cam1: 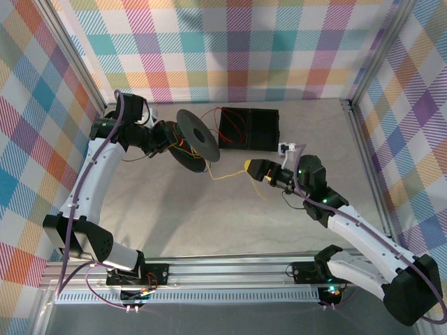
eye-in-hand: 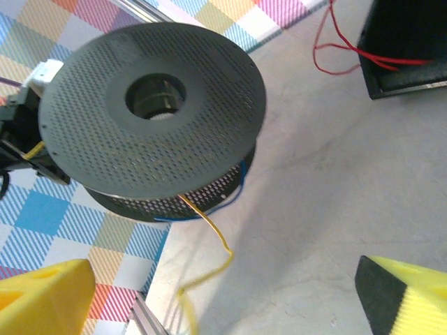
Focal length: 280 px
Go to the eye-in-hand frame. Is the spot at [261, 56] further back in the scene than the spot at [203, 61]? Yep.
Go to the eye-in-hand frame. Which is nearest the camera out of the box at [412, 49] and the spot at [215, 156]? spot at [215, 156]
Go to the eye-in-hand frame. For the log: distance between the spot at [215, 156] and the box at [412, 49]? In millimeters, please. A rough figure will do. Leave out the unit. 306
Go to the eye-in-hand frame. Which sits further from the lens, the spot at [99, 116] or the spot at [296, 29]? spot at [296, 29]
